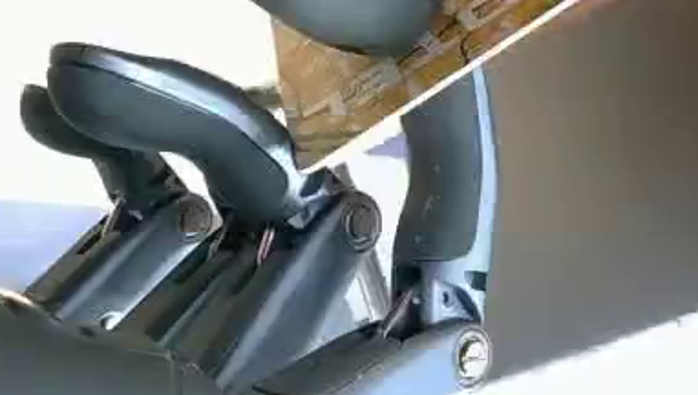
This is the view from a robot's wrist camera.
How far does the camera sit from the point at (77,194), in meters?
About 0.677 m from the camera.
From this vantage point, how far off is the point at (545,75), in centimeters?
About 34.8 cm from the camera.
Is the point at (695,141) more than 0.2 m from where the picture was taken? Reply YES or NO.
YES
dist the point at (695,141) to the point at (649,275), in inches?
Best guess: 2.2 in.
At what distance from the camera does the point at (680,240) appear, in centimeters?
The camera is 29.3 cm from the point at (680,240).
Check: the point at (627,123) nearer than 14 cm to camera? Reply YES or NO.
NO
